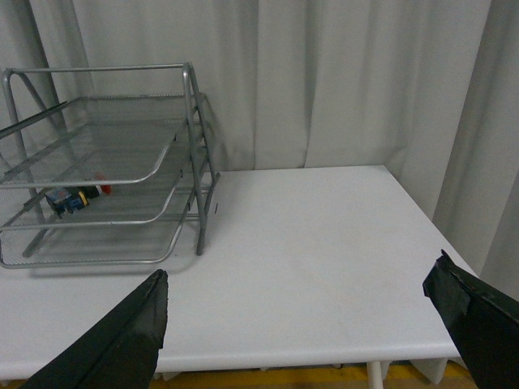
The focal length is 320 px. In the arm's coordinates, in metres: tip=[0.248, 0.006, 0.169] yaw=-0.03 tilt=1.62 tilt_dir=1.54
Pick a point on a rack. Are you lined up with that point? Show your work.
Rack: pixel (195, 154)
Going straight down, the gripper lands: below the picture
Offset right in the picture ≈ -0.115 m
Offset up in the picture ≈ 0.410 m
Picture right, in the arm's axes = (cos(yaw), sin(yaw)) = (cos(-0.03), sin(-0.03)) = (1.000, -0.030)
Picture up, in the arm's axes = (-sin(yaw), cos(yaw)) = (0.030, 1.000)
Move = offset right × picture right + offset up × picture up = -0.115 × (1.000, -0.030) + 0.410 × (0.030, 1.000) = (-0.103, 0.413) m
New position = tip + move = (0.248, 0.006) + (-0.103, 0.413) = (0.145, 0.419) m
Length of the move = √((-0.103)² + 0.413²) = 0.426 m
Lined up (within 0.02 m)? 0.426 ≥ 0.02, so no
